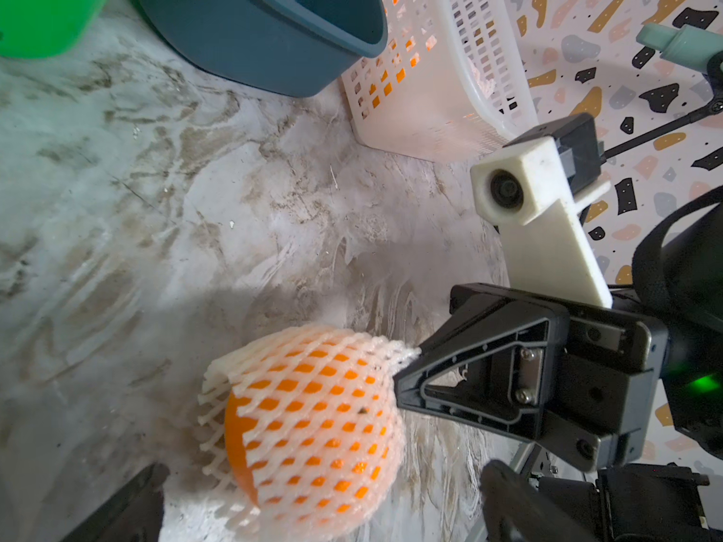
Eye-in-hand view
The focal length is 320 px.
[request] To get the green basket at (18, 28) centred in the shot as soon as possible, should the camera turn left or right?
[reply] left
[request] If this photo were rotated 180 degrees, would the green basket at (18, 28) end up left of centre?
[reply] no
